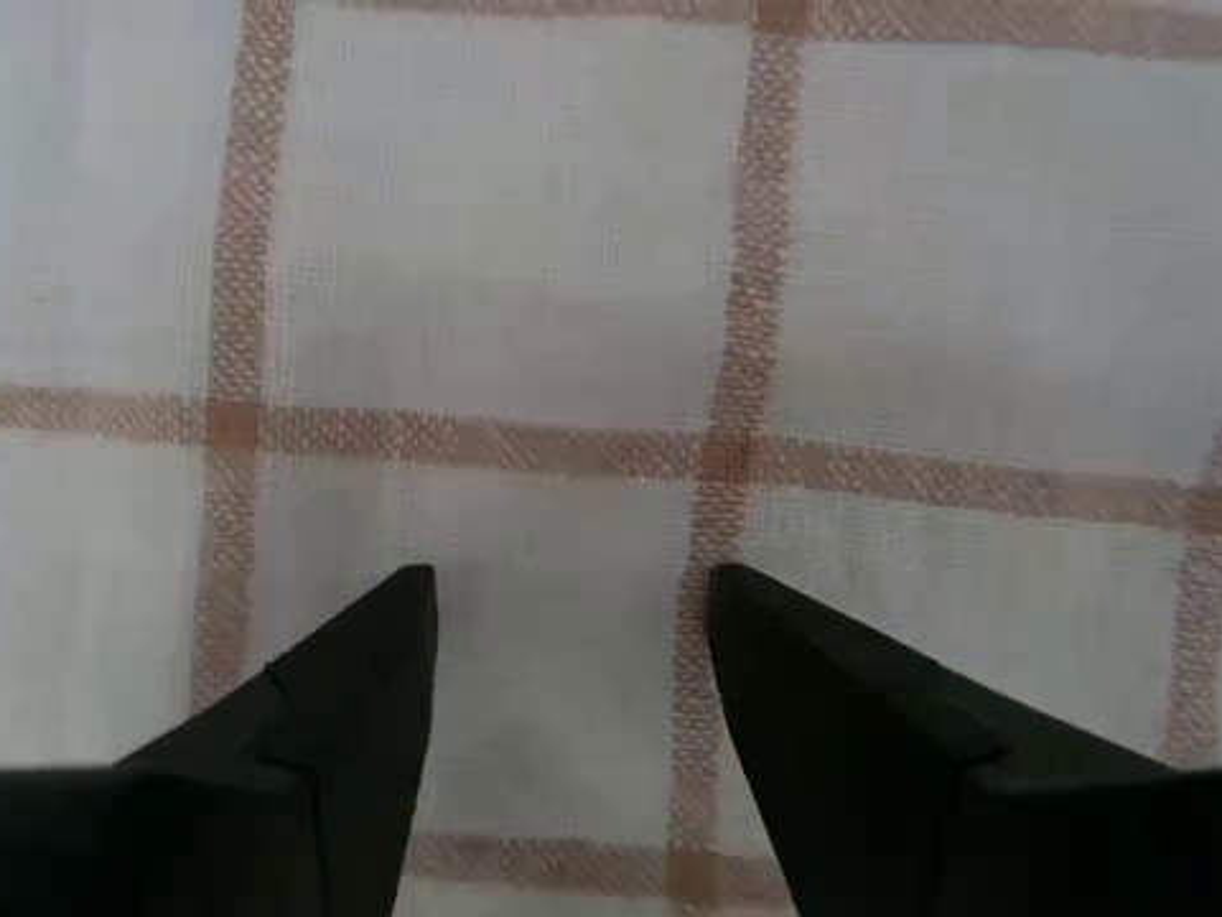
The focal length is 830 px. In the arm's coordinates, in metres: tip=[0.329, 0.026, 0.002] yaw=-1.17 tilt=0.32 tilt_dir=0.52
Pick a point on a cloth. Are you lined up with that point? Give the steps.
Cloth: at (225, 304)
Spot straight below the gripper: (579, 600)
Gap right in the image ≈ -0.050 m
Gap up in the image ≈ 0.042 m
Image right, in the arm's axes = (cos(yaw), sin(yaw)) = (cos(-1.17), sin(-1.17)) = (0.390, -0.921)
Image up, in the arm's axes = (-sin(yaw), cos(yaw)) = (0.921, 0.390)
Move = gap right × image right + gap up × image up = -0.050 × (0.390, -0.921) + 0.042 × (0.921, 0.390) = (0.019, 0.062) m
New position = tip + move = (0.329, 0.026) + (0.019, 0.062) = (0.348, 0.088) m
Length of the move = √(0.019² + 0.062²) = 0.065 m
Lined up (within 0.02 m)? 0.065 ≥ 0.02, so no
